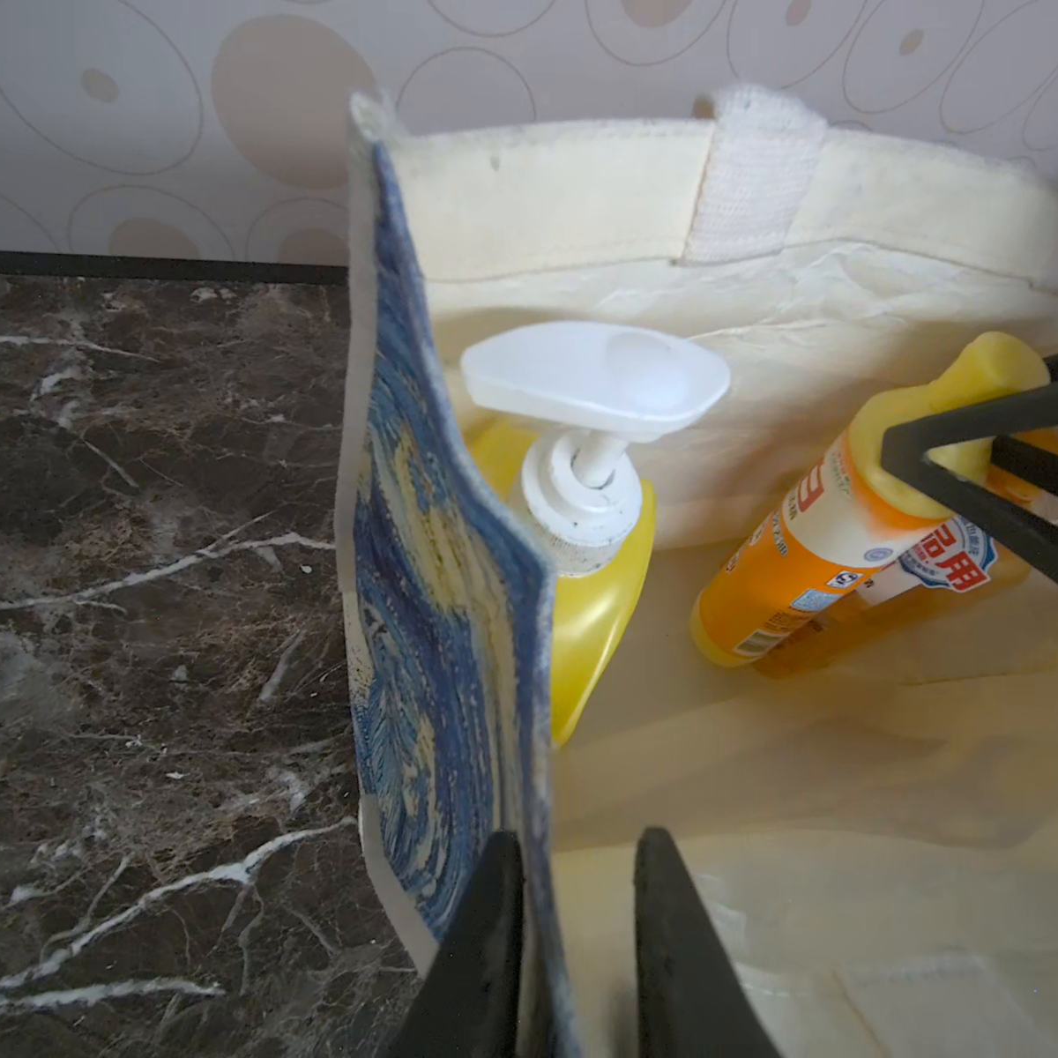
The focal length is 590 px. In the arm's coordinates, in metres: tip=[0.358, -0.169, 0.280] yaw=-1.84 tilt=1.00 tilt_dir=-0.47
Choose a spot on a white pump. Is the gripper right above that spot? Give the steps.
White pump: at (627, 383)
Spot straight below the gripper: (435, 870)
Offset right in the image ≈ 0.005 m
Offset up in the image ≈ 0.079 m
Image right, in the arm's axes = (cos(yaw), sin(yaw)) = (cos(-1.84), sin(-1.84)) = (-0.266, -0.964)
Image up, in the arm's axes = (-sin(yaw), cos(yaw)) = (0.964, -0.266)
Move = offset right * image right + offset up * image up = 0.005 * (-0.266, -0.964) + 0.079 * (0.964, -0.266) = (0.075, -0.026) m
New position = tip + move = (0.358, -0.169) + (0.075, -0.026) = (0.433, -0.195) m
Distance to move = sqrt(0.075^2 + (-0.026)^2) = 0.079 m
Lined up (within 0.02 m)? 0.079 >= 0.02, so no
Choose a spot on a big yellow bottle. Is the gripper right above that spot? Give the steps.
Big yellow bottle: at (851, 516)
Spot straight below the gripper: (435, 870)
Offset right in the image ≈ 0.135 m
Offset up in the image ≈ 0.116 m
Image right, in the arm's axes = (cos(yaw), sin(yaw)) = (cos(-1.84), sin(-1.84)) = (-0.266, -0.964)
Image up, in the arm's axes = (-sin(yaw), cos(yaw)) = (0.964, -0.266)
Move = offset right * image right + offset up * image up = 0.135 * (-0.266, -0.964) + 0.116 * (0.964, -0.266) = (0.076, -0.161) m
New position = tip + move = (0.358, -0.169) + (0.076, -0.161) = (0.434, -0.330) m
Distance to move = sqrt(0.076^2 + (-0.161)^2) = 0.178 m
Lined up (within 0.02 m)? 0.178 >= 0.02, so no
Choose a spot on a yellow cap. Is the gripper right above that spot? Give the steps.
Yellow cap: at (998, 365)
Spot straight below the gripper: (435, 870)
Offset right in the image ≈ 0.149 m
Offset up in the image ≈ 0.138 m
Image right, in the arm's axes = (cos(yaw), sin(yaw)) = (cos(-1.84), sin(-1.84)) = (-0.266, -0.964)
Image up, in the arm's axes = (-sin(yaw), cos(yaw)) = (0.964, -0.266)
Move = offset right * image right + offset up * image up = 0.149 * (-0.266, -0.964) + 0.138 * (0.964, -0.266) = (0.093, -0.180) m
New position = tip + move = (0.358, -0.169) + (0.093, -0.180) = (0.451, -0.349) m
Distance to move = sqrt(0.093^2 + (-0.180)^2) = 0.203 m
Lined up (within 0.02 m)? 0.203 >= 0.02, so no
